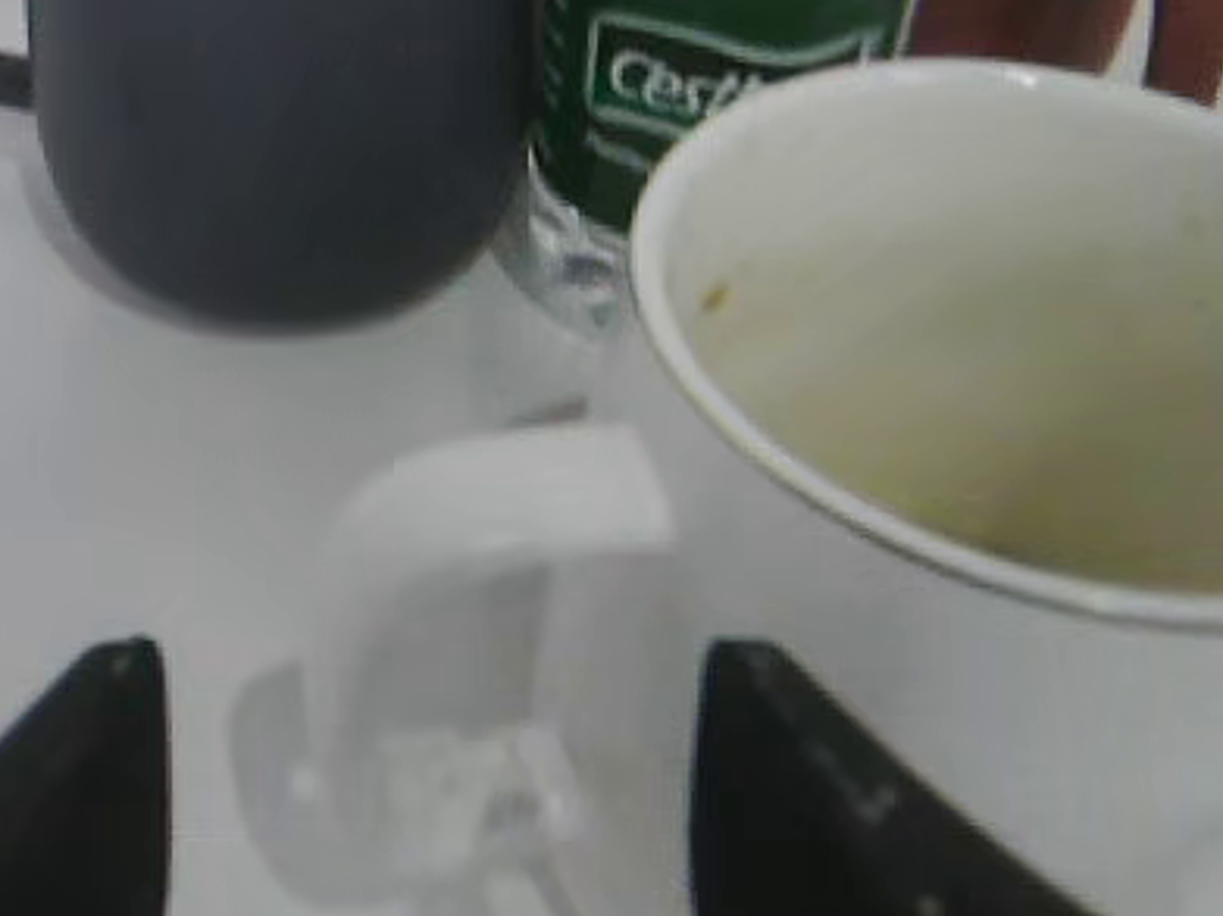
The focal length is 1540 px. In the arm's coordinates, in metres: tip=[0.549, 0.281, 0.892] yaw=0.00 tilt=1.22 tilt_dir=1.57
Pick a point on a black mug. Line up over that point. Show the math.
Black mug: at (273, 79)
Going straight down, the gripper lands: below the picture
Offset right in the picture ≈ -0.022 m
Offset up in the picture ≈ 0.134 m
Picture right, in the arm's axes = (cos(yaw), sin(yaw)) = (cos(0.00), sin(0.00)) = (1.000, 0.000)
Picture up, in the arm's axes = (-sin(yaw), cos(yaw)) = (0.000, 1.000)
Move = offset right * picture right + offset up * picture up = -0.022 * (1.000, 0.000) + 0.134 * (0.000, 1.000) = (-0.022, 0.134) m
New position = tip + move = (0.549, 0.281) + (-0.022, 0.134) = (0.527, 0.415) m
Distance to move = sqrt((-0.022)^2 + 0.134^2) = 0.136 m
Lined up to begin with (within 0.02 m)? 0.136 >= 0.02, so no
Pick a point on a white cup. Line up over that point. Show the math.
White cup: at (996, 404)
Going straight down, the gripper lands: below the picture
Offset right in the picture ≈ 0.072 m
Offset up in the picture ≈ 0.073 m
Picture right, in the arm's axes = (cos(yaw), sin(yaw)) = (cos(0.00), sin(0.00)) = (1.000, 0.000)
Picture up, in the arm's axes = (-sin(yaw), cos(yaw)) = (0.000, 1.000)
Move = offset right * picture right + offset up * picture up = 0.072 * (1.000, 0.000) + 0.073 * (0.000, 1.000) = (0.072, 0.073) m
New position = tip + move = (0.549, 0.281) + (0.072, 0.073) = (0.621, 0.354) m
Distance to move = sqrt(0.072^2 + 0.073^2) = 0.103 m
Lined up to begin with (within 0.02 m)? 0.103 >= 0.02, so no
